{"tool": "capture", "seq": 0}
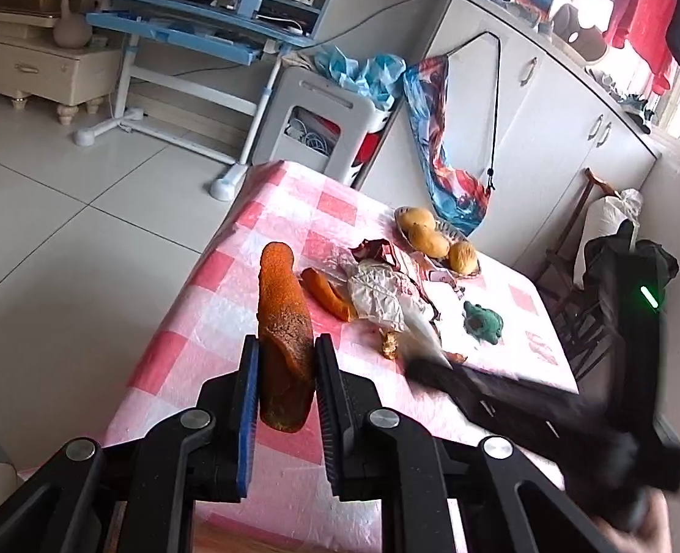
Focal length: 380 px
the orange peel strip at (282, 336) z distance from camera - 11.5cm
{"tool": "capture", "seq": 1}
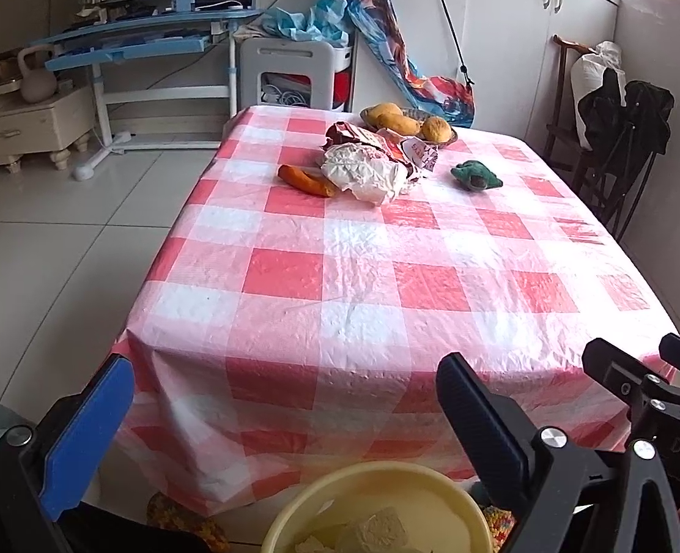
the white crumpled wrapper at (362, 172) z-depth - 35.6cm
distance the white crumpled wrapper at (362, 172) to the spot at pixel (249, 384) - 22.6cm
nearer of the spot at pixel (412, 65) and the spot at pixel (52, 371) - the spot at pixel (52, 371)
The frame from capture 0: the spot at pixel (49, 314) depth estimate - 59.7cm
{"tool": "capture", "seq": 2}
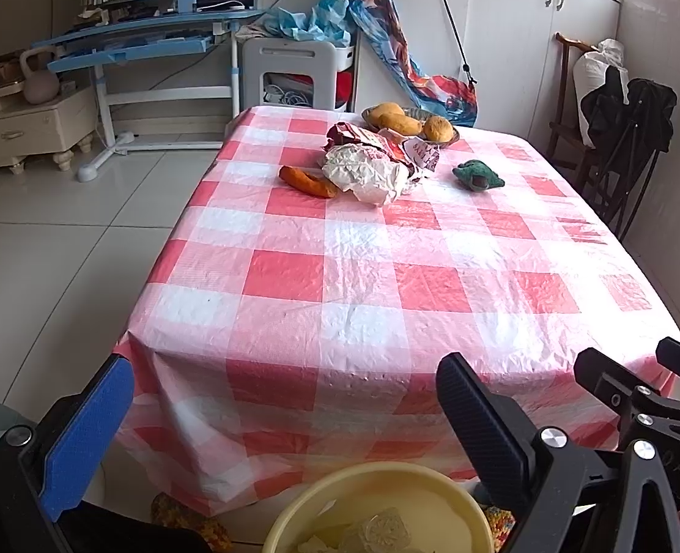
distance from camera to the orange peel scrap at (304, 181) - 37.1cm
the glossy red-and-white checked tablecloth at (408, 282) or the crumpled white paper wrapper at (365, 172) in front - the glossy red-and-white checked tablecloth
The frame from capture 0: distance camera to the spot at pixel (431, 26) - 109.6cm
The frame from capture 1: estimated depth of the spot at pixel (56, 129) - 107.7cm
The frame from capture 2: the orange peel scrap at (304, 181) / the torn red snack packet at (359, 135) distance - 7.8cm
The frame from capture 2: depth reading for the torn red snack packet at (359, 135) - 37.9cm
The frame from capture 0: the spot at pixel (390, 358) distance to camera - 33.1cm
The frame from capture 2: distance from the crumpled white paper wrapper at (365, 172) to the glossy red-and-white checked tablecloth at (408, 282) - 12.8cm
